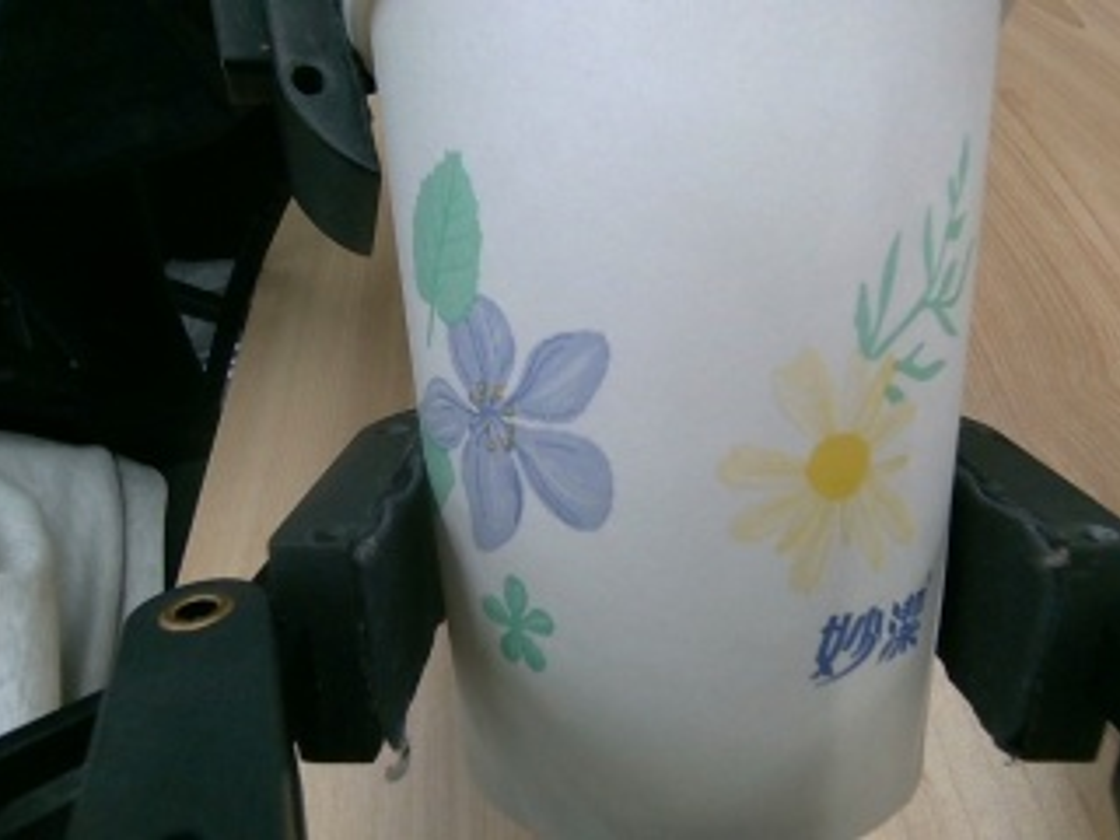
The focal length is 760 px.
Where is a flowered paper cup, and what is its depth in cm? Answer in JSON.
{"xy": [684, 169], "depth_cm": 5.6}
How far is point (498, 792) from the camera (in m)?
0.09
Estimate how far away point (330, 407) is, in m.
0.29
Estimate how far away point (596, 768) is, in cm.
7.5
